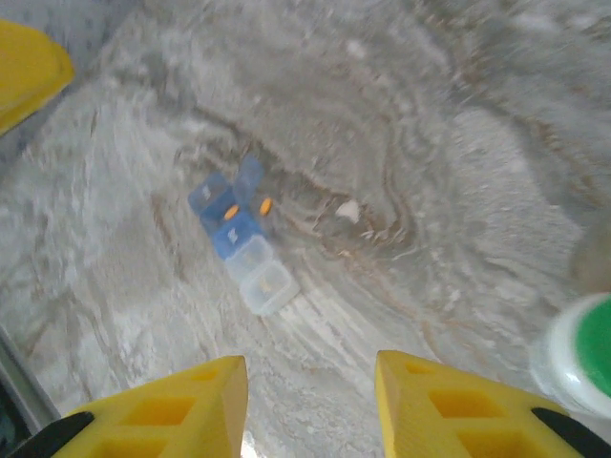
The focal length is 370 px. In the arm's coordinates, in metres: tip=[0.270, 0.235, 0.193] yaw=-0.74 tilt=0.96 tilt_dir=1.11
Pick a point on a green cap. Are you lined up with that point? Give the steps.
Green cap: pixel (593, 343)
Where the gripper would land if lowered vertically: (413, 397)
Error right in the image ≈ 0.080 m
Error up in the image ≈ 0.011 m
Image right, in the arm's axes = (cos(yaw), sin(yaw)) = (cos(-0.74), sin(-0.74)) = (0.738, -0.674)
Image up, in the arm's axes = (-sin(yaw), cos(yaw)) = (0.674, 0.738)
Move = error right × image right + error up × image up = 0.080 × (0.738, -0.674) + 0.011 × (0.674, 0.738) = (0.066, -0.046) m
Goal = tip + move = (0.270, 0.235) + (0.066, -0.046) = (0.336, 0.189) m
Length of the move = √(0.066² + (-0.046)²) = 0.080 m
Lined up (within 0.02 m)? 0.080 ≥ 0.02, so no
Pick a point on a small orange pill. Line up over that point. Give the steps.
Small orange pill: pixel (265, 205)
Where the gripper would land if lowered vertically: (413, 397)
Error right in the image ≈ -0.107 m
Error up in the image ≈ 0.163 m
Image right, in the arm's axes = (cos(yaw), sin(yaw)) = (cos(-0.74), sin(-0.74)) = (0.738, -0.674)
Image up, in the arm's axes = (-sin(yaw), cos(yaw)) = (0.674, 0.738)
Move = error right × image right + error up × image up = -0.107 × (0.738, -0.674) + 0.163 × (0.674, 0.738) = (0.031, 0.192) m
Goal = tip + move = (0.270, 0.235) + (0.031, 0.192) = (0.301, 0.427) m
Length of the move = √(0.031² + 0.192²) = 0.194 m
Already lined up (within 0.02 m)? 0.194 ≥ 0.02, so no
